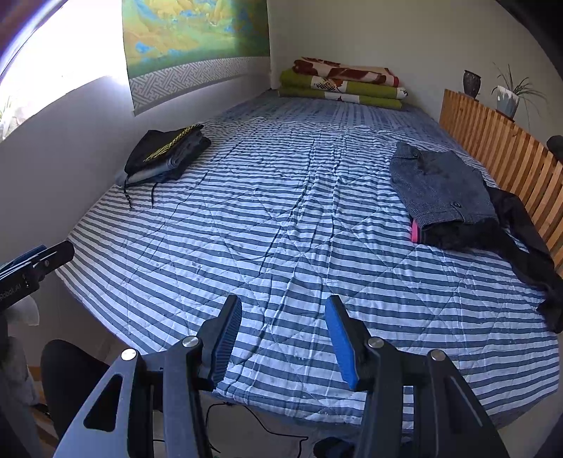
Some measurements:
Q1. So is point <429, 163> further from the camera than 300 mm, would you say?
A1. yes

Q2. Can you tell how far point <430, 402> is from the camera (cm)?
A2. 5 cm

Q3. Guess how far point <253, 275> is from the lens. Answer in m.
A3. 0.32 m

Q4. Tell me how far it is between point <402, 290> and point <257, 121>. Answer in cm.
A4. 86 cm

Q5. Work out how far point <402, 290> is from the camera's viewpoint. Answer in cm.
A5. 28 cm

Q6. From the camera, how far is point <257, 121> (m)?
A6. 0.82 m

